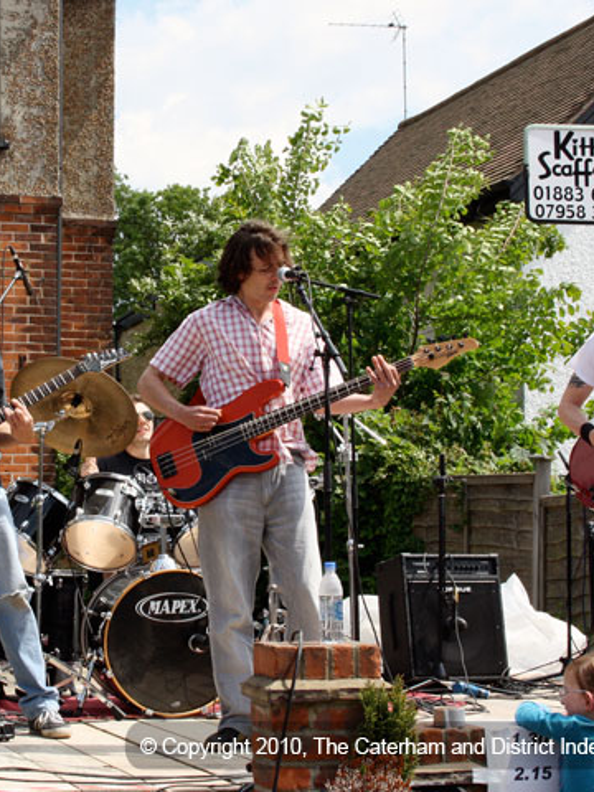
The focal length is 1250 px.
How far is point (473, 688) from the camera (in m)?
6.980
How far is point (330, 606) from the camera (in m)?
5.098
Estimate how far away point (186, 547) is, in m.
7.234
